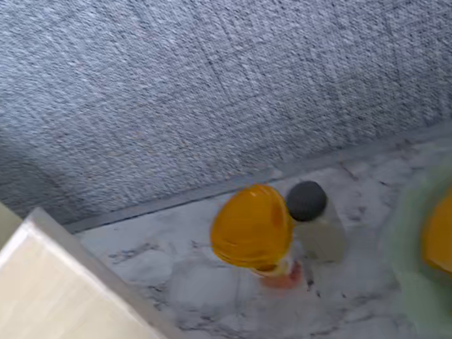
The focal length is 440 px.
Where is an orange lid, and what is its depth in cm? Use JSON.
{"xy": [251, 228], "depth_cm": 48.4}
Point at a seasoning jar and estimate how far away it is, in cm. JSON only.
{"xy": [321, 231], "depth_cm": 49.5}
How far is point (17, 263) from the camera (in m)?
0.150
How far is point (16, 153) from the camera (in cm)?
69.2
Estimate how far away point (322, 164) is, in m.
0.617
